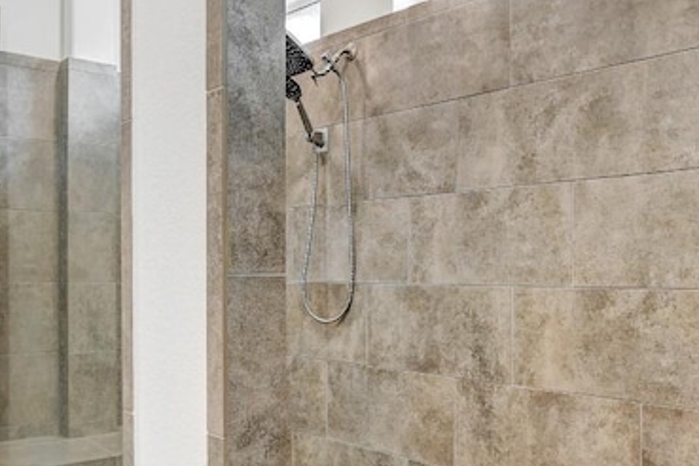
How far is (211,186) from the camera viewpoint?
4.17 ft

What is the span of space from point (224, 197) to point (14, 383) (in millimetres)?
1236

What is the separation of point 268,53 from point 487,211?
113cm

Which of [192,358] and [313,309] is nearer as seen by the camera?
[192,358]

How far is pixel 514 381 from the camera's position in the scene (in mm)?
2194

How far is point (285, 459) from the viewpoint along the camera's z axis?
1301mm

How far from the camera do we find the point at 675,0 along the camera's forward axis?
1.94 meters

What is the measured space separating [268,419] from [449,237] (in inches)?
47.9

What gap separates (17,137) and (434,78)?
1.26 m

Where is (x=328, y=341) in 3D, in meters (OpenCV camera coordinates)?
(-0.08, 0.39, 2.72)

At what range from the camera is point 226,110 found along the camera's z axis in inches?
49.1

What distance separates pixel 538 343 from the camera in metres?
2.15

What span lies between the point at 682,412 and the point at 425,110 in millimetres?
1130

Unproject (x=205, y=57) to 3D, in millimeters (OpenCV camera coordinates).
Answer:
(-248, -299, 1299)

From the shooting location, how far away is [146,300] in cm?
145

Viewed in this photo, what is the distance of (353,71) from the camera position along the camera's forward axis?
267cm

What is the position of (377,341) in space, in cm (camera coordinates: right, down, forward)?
(9, 37, 256)

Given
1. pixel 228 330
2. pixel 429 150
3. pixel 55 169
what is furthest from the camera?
pixel 429 150

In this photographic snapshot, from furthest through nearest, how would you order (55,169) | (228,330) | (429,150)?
(429,150), (55,169), (228,330)

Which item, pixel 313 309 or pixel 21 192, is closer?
pixel 21 192

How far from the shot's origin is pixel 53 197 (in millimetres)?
1918

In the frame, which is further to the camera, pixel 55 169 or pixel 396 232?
pixel 396 232

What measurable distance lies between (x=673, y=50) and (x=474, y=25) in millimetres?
588
